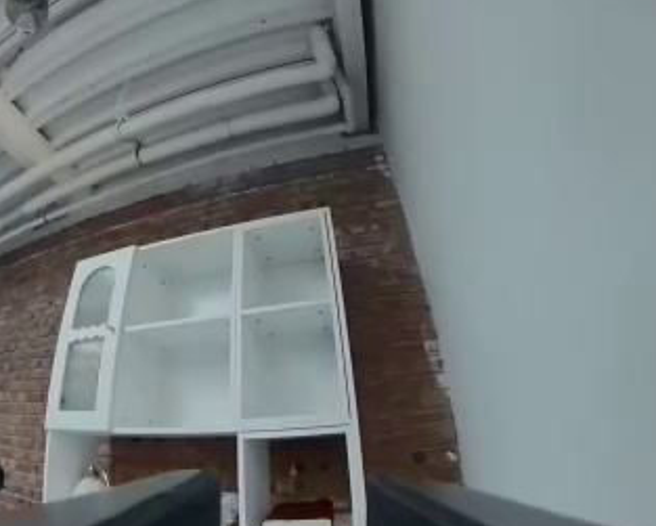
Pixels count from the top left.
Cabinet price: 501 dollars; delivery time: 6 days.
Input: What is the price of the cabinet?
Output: 501 dollars
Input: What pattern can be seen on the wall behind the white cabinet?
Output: The wall has a pattern of reddish-brown bricks.
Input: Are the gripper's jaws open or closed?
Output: The gripper appears to be open, with its two jaws apart.
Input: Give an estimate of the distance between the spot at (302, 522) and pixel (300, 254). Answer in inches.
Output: roughly 34.2 inches
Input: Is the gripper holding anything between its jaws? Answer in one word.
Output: No
